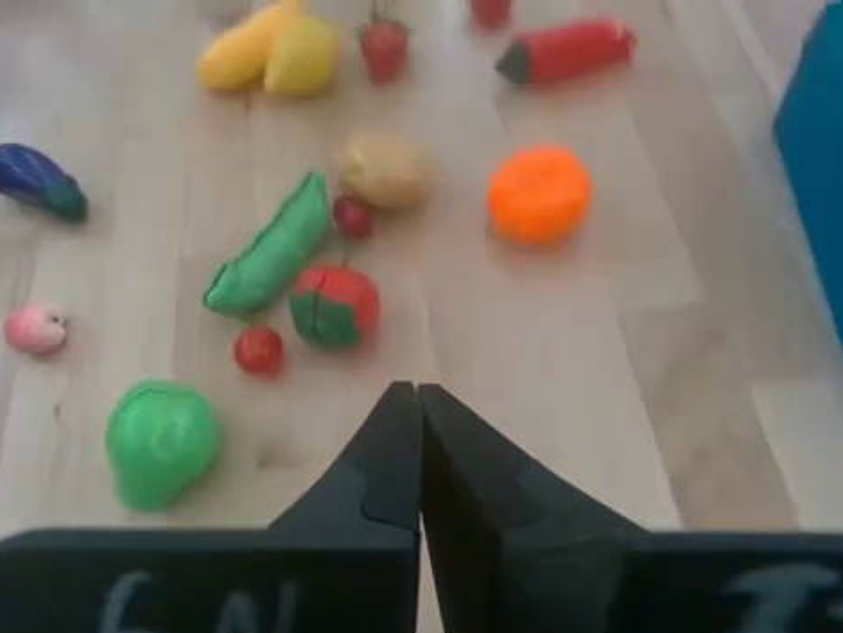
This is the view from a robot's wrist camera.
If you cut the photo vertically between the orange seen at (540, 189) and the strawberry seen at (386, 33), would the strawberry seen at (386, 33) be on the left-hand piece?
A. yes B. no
A
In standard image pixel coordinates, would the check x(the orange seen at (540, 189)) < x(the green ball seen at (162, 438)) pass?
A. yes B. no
B
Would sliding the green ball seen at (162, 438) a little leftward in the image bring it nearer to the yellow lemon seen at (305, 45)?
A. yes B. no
B
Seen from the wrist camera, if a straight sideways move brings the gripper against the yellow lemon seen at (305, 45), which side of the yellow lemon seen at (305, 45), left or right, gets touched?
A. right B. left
A
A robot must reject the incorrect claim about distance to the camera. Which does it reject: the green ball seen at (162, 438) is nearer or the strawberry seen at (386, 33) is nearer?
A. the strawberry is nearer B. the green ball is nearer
A
